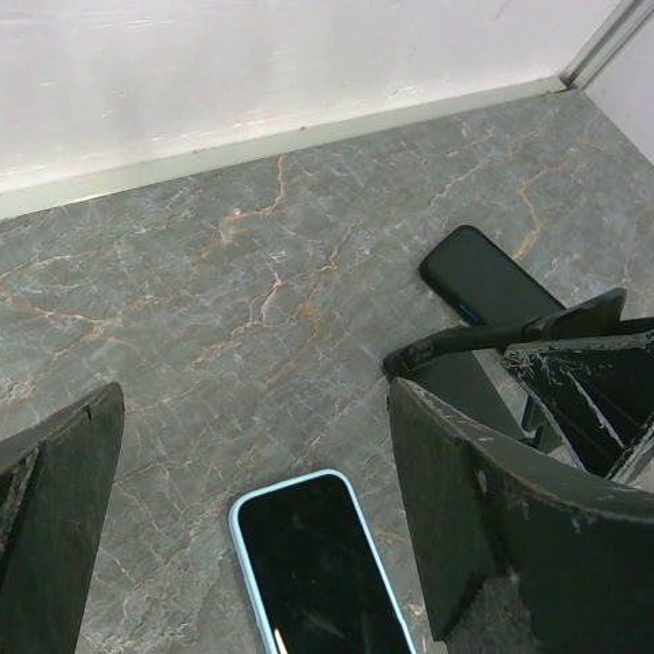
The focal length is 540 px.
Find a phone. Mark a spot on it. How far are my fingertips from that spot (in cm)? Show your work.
Where the fingertips would meet: pixel (256, 395), depth ≈ 14.9 cm
Phone: pixel (314, 572), depth ≈ 28.7 cm
Forward = object depth - fingertip depth = 28.7 - 14.9 = 13.8 cm
Right of the fingertips ≈ 2.9 cm
Down from the fingertips ≈ 11.4 cm
Total distance = sqrt(forward^2 + right^2 + down^2) = sqrt(13.8^2 + 2.9^2 + 11.4^2) = 18.1 cm
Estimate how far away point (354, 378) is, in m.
0.362
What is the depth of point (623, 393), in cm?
21.0
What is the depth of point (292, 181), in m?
0.432
